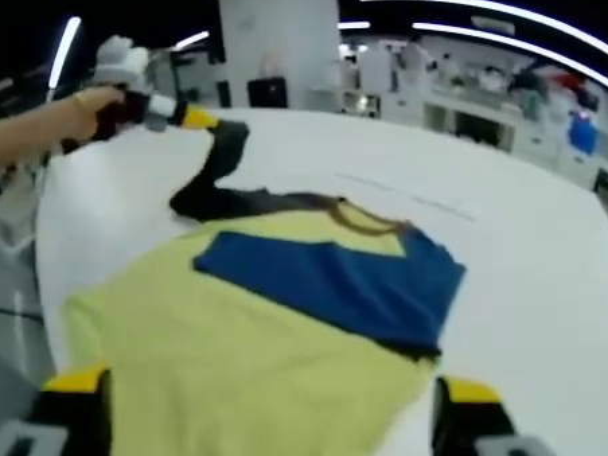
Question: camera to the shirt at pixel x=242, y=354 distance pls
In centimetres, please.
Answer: 22.7 cm

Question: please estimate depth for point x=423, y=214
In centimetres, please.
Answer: 43.6 cm

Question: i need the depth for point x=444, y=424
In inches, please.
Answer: 2.7 in

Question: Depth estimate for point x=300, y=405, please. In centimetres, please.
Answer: 18.6 cm

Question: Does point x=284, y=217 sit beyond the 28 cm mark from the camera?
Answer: yep

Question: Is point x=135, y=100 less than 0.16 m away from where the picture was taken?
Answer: nope

